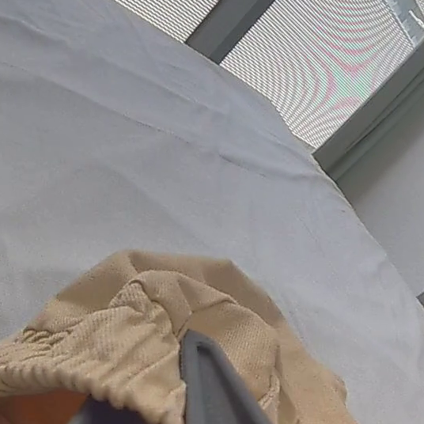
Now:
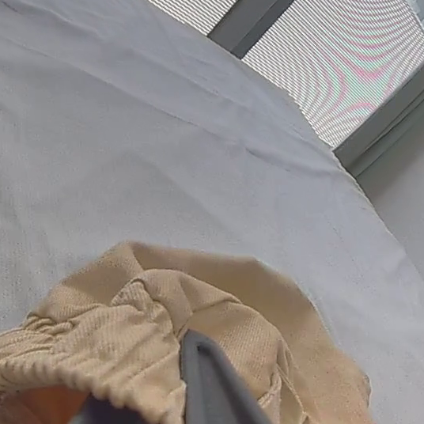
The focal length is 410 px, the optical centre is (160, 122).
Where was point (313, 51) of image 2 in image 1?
[291, 54]
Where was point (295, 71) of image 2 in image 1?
[279, 71]
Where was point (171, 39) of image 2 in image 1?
[145, 45]
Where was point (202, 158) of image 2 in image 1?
[173, 165]
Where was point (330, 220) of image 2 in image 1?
[306, 224]
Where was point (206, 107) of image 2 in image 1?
[179, 114]
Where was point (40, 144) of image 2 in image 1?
[3, 156]
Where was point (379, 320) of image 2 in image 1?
[355, 324]
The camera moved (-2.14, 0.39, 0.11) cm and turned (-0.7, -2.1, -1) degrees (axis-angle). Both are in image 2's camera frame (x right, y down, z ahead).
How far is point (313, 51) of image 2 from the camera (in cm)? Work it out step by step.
Match in image 1: (291, 54)
Lens distortion: too large to triangulate
Estimated depth ≈ 163.2 cm
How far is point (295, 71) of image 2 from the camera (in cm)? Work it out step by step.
Match in image 1: (279, 71)
Lens distortion: small
Corrected for the turn = (279, 71) rotated by (0.7, 2.1, 1) degrees = (297, 68)
Parallax in y = 68 - 71 = -3 px, too small to triangulate
Estimated depth ≈ 167.7 cm
